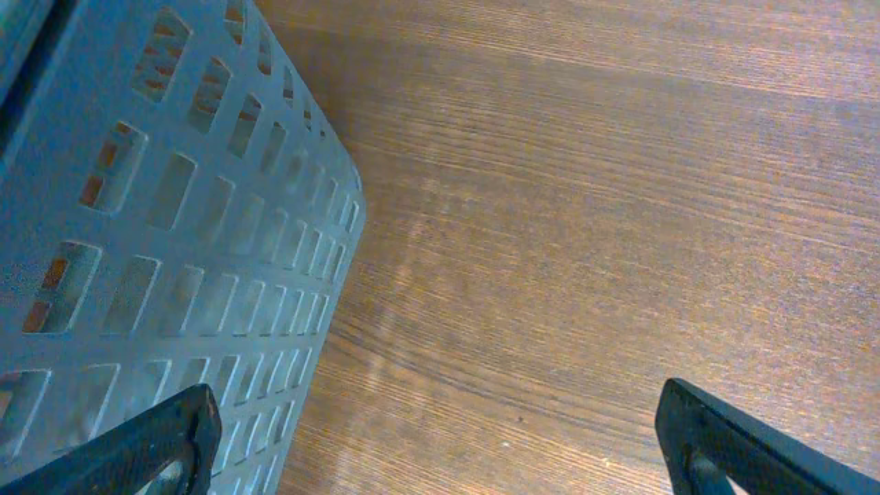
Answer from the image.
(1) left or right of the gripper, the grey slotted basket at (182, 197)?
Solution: left
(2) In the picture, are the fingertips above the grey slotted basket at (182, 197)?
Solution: no
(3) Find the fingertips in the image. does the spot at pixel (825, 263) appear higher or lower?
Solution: higher
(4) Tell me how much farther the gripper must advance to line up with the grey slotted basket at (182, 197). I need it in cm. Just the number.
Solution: 7.8
